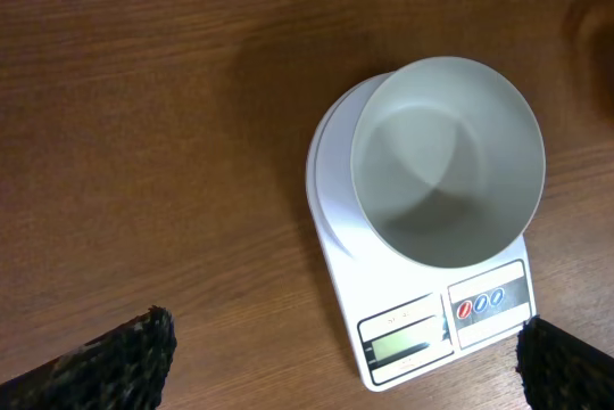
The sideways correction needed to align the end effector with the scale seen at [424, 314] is 2.1 in to the right.
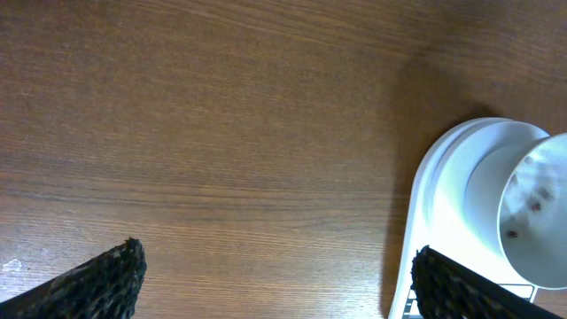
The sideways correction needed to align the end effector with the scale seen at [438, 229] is 5.5 in to the right.
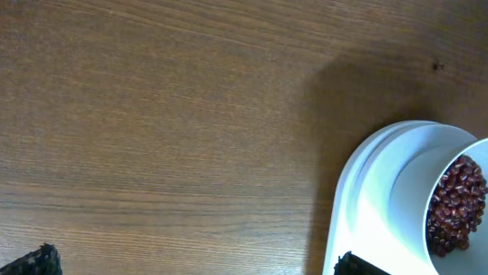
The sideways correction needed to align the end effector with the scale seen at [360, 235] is 5.4 in to the right.
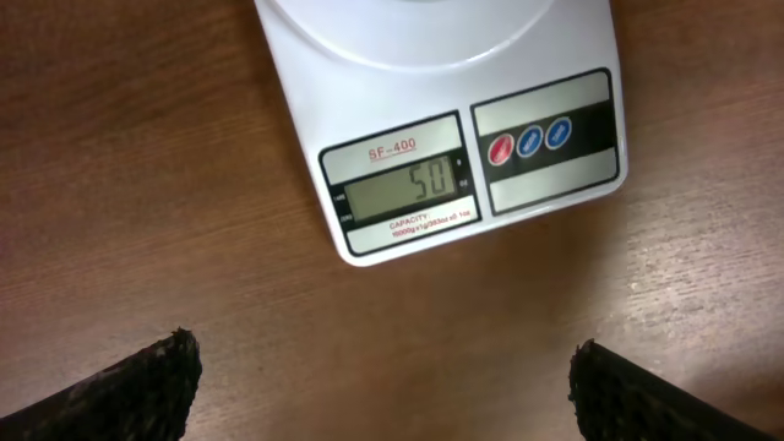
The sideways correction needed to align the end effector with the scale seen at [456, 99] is 1.2 in to the right.
